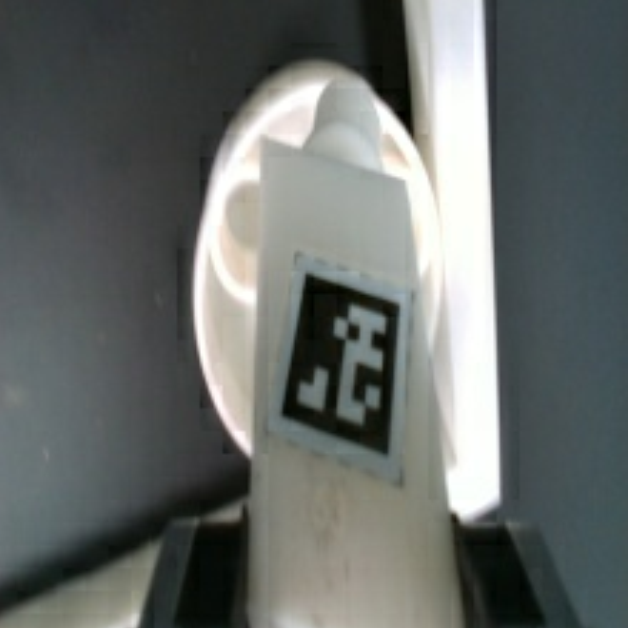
Q1. Tell me how far into the scene the point at (72,560) sits, measured from the camera. I need it in millimeters.
A1. 223

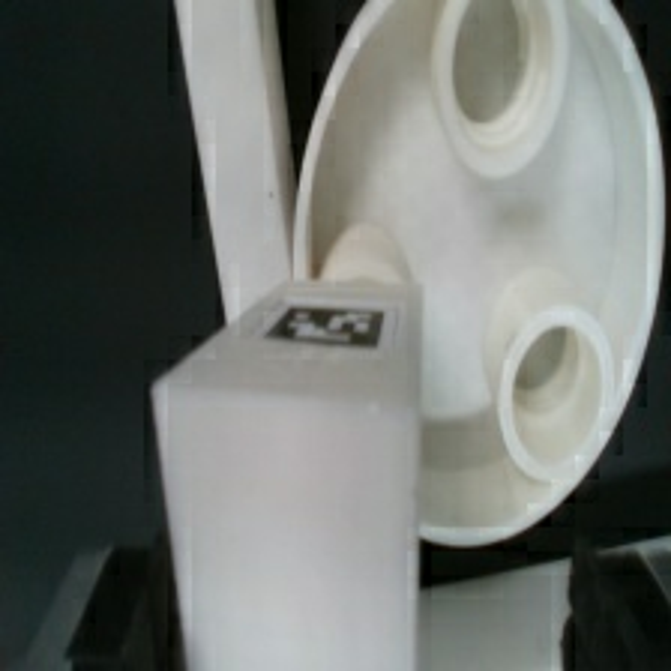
Q2. Tell me how far into the scene the point at (609,325) sits, measured from the camera. I need it in millimeters.
A2. 148

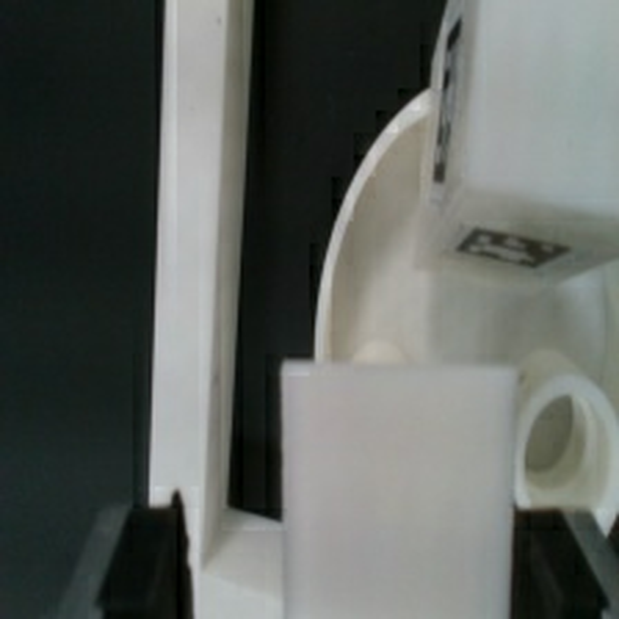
Q3. Tell me how far into the scene the point at (269,529) sits, measured from the camera. I need it in millimeters.
A3. 176

